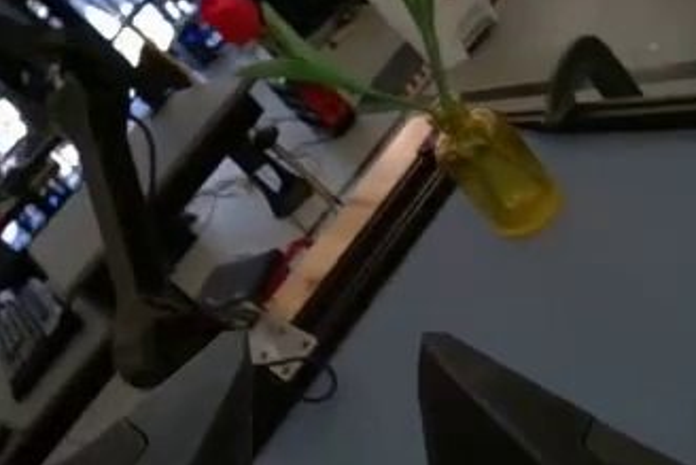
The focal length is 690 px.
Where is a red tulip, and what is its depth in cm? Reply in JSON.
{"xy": [230, 11], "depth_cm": 49.1}
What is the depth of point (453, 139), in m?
0.552
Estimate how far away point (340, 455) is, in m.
0.554
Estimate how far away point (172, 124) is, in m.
1.195
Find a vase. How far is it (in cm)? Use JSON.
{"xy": [484, 156], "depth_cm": 54.4}
